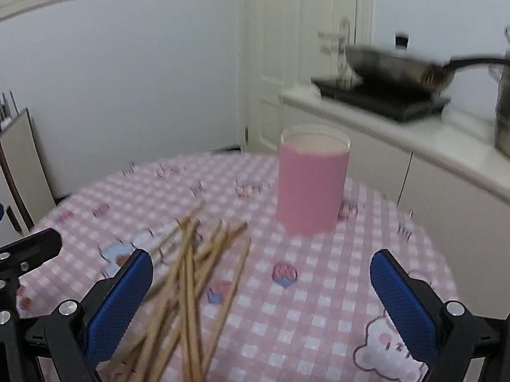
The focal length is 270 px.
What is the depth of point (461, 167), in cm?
35.7
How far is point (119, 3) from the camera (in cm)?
113.7
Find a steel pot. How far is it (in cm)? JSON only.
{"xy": [401, 69], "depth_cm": 51.6}
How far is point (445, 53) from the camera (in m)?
0.67
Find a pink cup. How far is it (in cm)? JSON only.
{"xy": [313, 156], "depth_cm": 26.8}
